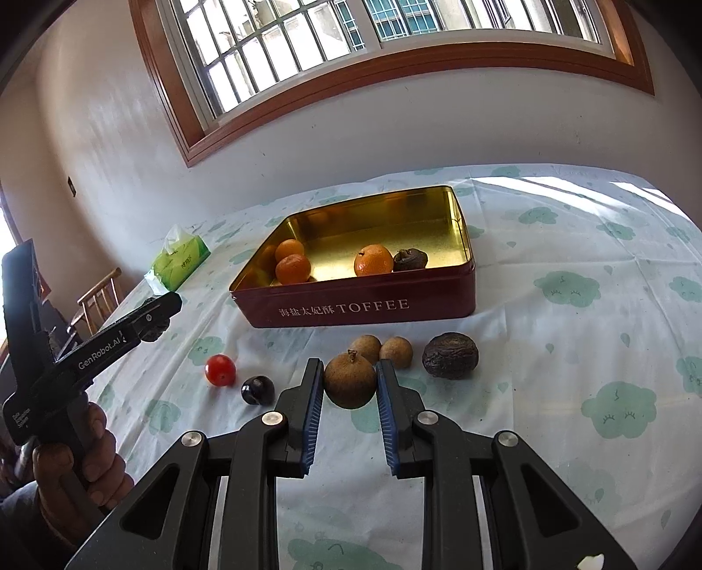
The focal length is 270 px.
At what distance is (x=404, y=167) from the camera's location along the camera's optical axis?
62.2 centimetres

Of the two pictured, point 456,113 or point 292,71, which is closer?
point 456,113

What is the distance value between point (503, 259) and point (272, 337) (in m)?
0.248

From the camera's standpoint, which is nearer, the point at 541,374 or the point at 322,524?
the point at 322,524

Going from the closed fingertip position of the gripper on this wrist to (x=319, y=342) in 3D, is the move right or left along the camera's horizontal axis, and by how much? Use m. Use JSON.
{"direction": "left", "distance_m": 0.028}

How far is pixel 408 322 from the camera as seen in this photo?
0.224 metres

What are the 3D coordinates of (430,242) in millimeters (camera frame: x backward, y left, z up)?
(-304, -95, 66)

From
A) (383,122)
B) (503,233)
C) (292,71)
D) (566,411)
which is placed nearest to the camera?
(566,411)

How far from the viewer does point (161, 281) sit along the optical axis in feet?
1.407

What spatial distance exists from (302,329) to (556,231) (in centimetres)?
31.2

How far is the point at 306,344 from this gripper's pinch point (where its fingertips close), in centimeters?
11.6

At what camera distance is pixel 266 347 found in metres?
0.255

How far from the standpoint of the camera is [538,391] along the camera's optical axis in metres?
0.138

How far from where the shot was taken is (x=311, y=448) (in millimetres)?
73

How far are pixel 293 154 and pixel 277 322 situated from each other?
623 millimetres

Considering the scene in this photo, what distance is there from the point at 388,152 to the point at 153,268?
1.991ft

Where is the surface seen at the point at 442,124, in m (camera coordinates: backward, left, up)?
(-0.512, -0.219, 0.410)

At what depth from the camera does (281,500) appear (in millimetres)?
137

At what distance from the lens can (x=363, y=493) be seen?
0.427 feet

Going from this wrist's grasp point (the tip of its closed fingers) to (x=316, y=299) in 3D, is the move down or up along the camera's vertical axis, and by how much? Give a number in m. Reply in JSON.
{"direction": "up", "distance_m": 0.036}

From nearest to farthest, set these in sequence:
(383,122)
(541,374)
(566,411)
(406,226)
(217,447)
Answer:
(217,447) → (566,411) → (541,374) → (406,226) → (383,122)

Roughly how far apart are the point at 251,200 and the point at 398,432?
3.108 feet

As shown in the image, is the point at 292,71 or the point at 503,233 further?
the point at 292,71

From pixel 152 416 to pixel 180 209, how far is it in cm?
110.2

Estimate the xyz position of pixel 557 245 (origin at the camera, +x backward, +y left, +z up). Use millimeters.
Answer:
(-228, -229, 59)

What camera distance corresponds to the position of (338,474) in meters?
0.144

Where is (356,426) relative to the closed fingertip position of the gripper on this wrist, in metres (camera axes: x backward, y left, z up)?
(-0.038, -0.003, -0.050)
